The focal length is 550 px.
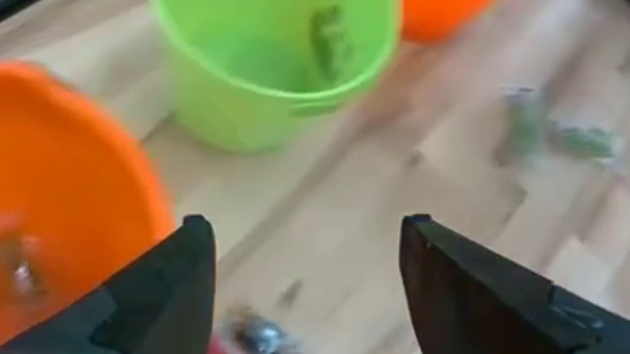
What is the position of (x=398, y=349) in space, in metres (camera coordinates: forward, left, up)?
(0.371, -0.053, -0.113)

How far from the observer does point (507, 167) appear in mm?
455

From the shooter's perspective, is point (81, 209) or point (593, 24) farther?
point (593, 24)

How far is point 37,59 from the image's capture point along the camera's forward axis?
0.359 m

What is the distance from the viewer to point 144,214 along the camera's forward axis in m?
0.220

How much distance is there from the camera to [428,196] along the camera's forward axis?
421mm

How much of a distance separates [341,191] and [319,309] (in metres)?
0.085

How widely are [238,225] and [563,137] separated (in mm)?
298

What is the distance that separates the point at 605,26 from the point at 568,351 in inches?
23.14

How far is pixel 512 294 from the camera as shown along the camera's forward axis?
76 millimetres

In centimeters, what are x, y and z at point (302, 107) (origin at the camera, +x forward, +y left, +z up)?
(28.3, 0.7, 3.6)

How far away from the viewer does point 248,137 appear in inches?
13.56

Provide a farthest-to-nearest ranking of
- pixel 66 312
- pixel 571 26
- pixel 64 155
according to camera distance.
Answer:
pixel 571 26 > pixel 64 155 > pixel 66 312

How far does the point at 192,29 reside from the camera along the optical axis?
395 mm

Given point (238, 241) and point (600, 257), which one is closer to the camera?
point (238, 241)

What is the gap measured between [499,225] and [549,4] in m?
0.253

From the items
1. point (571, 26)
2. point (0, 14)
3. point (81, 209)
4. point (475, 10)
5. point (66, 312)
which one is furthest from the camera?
point (571, 26)

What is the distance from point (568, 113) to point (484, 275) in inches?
18.42

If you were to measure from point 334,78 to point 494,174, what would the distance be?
0.158m

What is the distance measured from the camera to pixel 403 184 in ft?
1.371

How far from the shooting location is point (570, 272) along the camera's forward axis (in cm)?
43.8

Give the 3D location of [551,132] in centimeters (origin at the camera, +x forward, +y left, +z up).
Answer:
(48.5, -20.0, 3.9)

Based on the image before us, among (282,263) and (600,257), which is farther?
(600,257)
